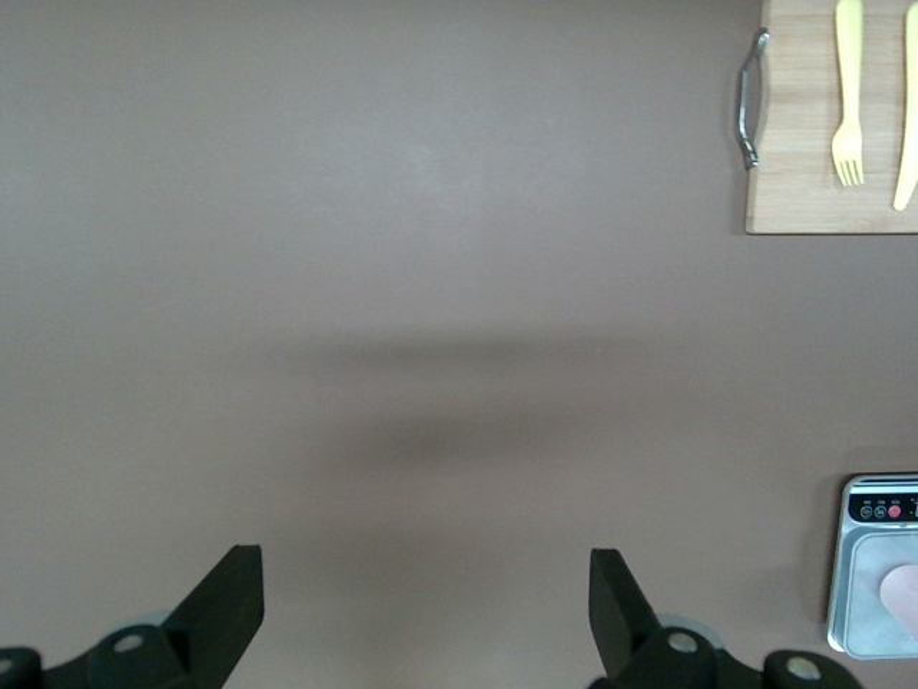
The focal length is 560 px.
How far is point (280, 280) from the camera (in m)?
0.535
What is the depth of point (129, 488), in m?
0.572
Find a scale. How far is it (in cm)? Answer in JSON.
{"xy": [872, 553], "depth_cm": 56.4}
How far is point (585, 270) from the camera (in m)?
0.538
